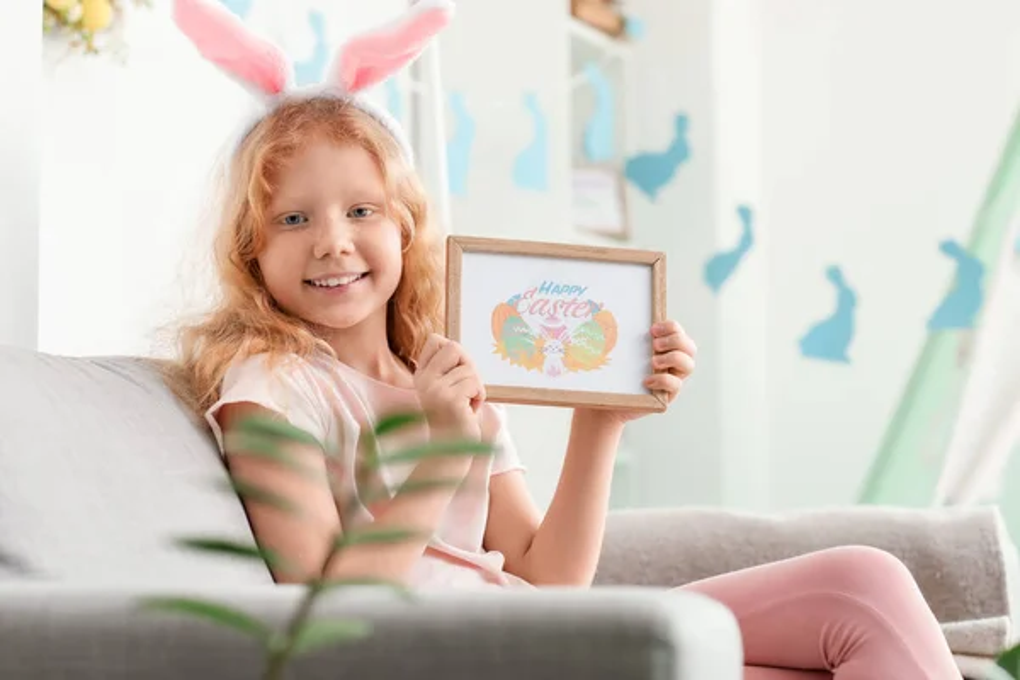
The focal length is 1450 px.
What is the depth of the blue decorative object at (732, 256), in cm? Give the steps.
Opposite edges: (752, 210), (708, 286)
Physical size ≈ 21.3 cm
Size in the image = √((752 − 708)² + (286 − 210)²) = 88 px
Distance from the camera = focal length × physical size / size in the image = 1450 × 21.3 / 88 = 351.0 cm
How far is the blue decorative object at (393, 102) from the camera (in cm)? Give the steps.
Opposite edges: (394, 77), (399, 122)
Physical size ≈ 8.6 cm
Size in the image = √((399 − 394)² + (122 − 77)²) = 45 px
Distance from the camera = focal length × physical size / size in the image = 1450 × 8.6 / 45 = 277.1 cm
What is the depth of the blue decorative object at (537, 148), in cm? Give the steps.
Opposite edges: (532, 92), (529, 189)
Physical size ≈ 21.5 cm
Size in the image = √((532 − 529)² + (189 − 92)²) = 97 px
Distance from the camera = focal length × physical size / size in the image = 1450 × 21.5 / 97 = 321.4 cm
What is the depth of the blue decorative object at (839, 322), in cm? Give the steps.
Opposite edges: (838, 266), (822, 360)
Physical size ≈ 23.5 cm
Size in the image = √((838 − 822)² + (360 − 266)²) = 95 px
Distance from the camera = focal length × physical size / size in the image = 1450 × 23.5 / 95 = 358.7 cm
